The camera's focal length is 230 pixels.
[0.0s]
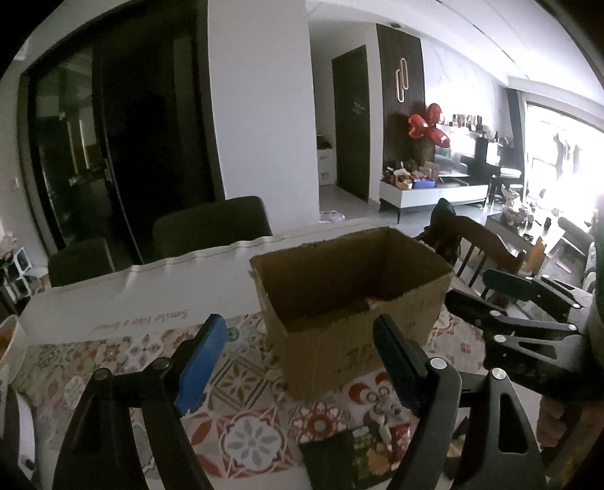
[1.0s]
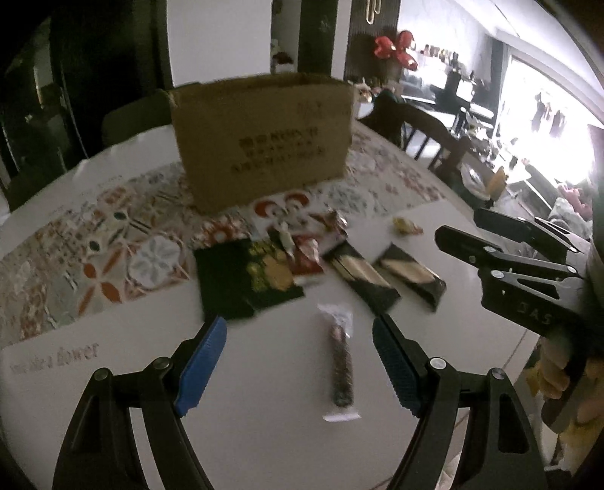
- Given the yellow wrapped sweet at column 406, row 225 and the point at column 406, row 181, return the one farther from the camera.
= point at column 406, row 181
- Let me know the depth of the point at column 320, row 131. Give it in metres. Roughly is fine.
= 0.3
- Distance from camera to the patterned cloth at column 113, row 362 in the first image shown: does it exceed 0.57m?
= no
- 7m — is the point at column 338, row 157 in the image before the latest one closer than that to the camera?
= yes
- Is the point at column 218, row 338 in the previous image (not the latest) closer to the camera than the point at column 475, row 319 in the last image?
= yes
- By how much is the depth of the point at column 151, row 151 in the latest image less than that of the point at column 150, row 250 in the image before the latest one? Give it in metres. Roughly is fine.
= 1.0
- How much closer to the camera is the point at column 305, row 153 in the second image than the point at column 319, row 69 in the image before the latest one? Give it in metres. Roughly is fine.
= 2.6
